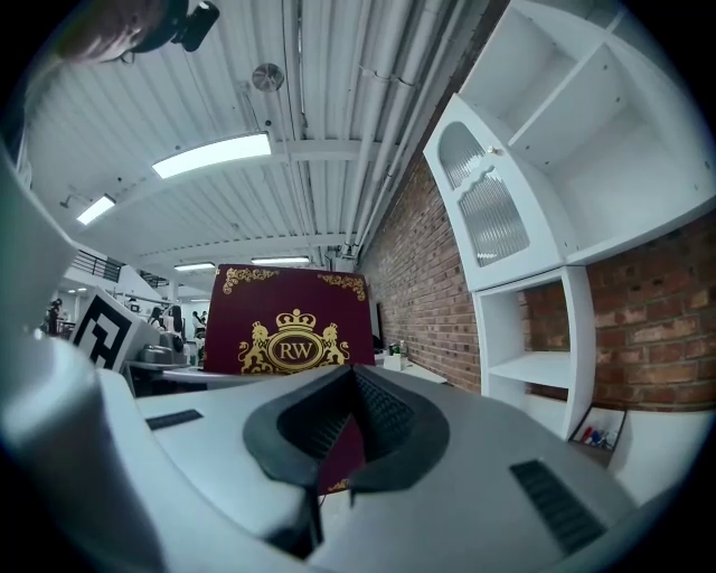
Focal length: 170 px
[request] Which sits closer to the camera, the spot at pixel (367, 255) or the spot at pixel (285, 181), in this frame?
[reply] the spot at pixel (285, 181)
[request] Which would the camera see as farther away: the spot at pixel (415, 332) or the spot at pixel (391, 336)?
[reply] the spot at pixel (391, 336)
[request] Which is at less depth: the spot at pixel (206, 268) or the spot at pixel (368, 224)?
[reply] the spot at pixel (368, 224)
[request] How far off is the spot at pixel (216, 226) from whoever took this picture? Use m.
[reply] 2.40 metres
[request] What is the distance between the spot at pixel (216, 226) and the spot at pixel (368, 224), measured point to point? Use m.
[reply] 2.66 metres
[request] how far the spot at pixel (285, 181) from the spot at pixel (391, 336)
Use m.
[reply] 2.40 metres
